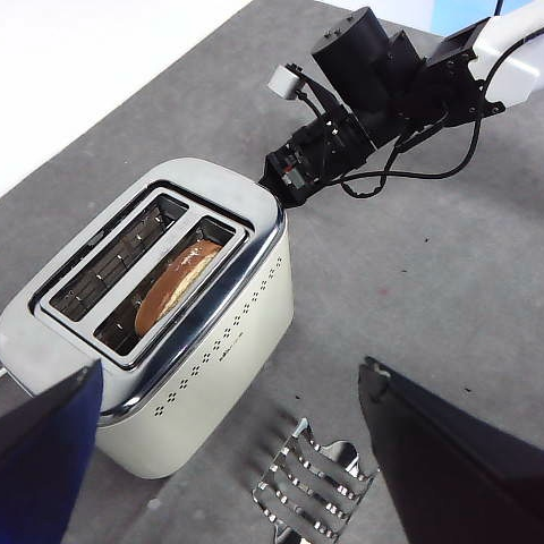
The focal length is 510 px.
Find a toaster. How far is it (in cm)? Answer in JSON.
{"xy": [173, 380], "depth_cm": 38.1}
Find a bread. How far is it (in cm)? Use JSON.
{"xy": [181, 272], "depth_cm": 41.6}
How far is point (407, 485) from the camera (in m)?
0.105
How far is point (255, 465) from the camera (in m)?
0.497
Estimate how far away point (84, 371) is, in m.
0.121
